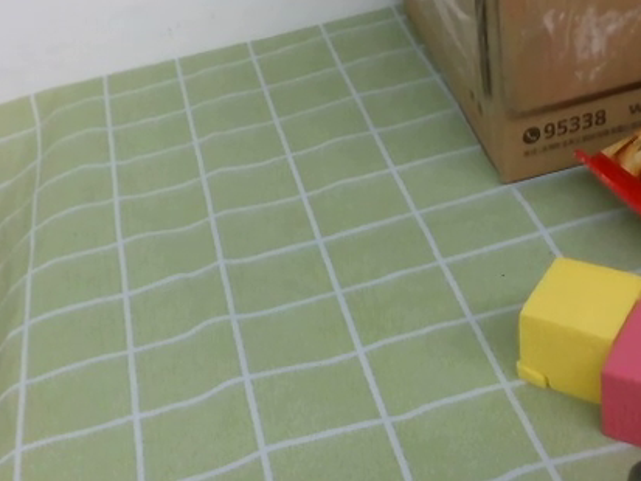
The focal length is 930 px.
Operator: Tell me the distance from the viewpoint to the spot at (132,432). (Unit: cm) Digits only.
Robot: 37.8
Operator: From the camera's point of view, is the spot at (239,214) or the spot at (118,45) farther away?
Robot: spot at (118,45)
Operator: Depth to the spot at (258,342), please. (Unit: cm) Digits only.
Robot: 40.6
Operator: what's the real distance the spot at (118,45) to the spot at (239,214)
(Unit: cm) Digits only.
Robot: 20.0
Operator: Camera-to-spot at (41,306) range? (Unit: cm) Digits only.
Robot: 45.5
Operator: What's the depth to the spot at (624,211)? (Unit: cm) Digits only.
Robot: 43.0
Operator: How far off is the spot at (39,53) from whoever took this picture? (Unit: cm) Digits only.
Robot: 61.8
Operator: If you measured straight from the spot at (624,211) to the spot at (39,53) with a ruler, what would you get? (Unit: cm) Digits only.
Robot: 38.6
